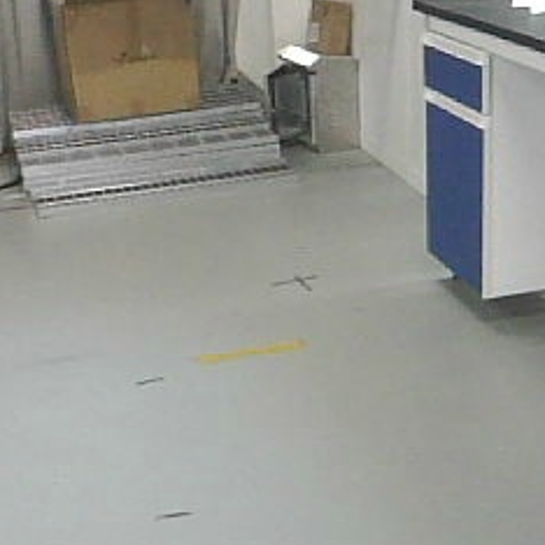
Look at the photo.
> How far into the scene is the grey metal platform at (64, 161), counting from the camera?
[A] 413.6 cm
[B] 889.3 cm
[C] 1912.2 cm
[A] 413.6 cm
